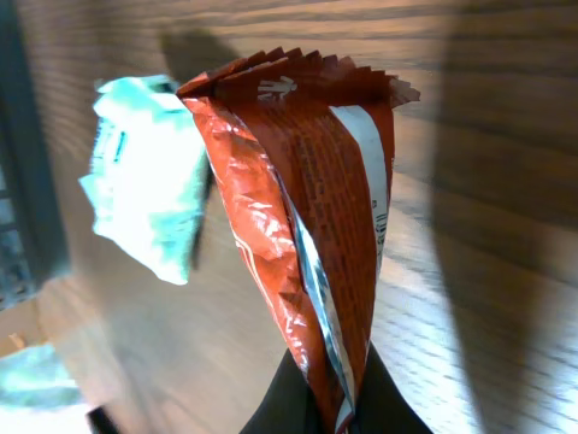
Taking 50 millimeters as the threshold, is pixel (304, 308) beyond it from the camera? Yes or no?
Yes
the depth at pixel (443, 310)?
12.2 centimeters
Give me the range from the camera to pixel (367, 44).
11.9 centimeters
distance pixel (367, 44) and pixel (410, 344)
10.2 centimeters
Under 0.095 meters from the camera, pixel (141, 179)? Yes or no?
No
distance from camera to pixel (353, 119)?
7.1 centimeters
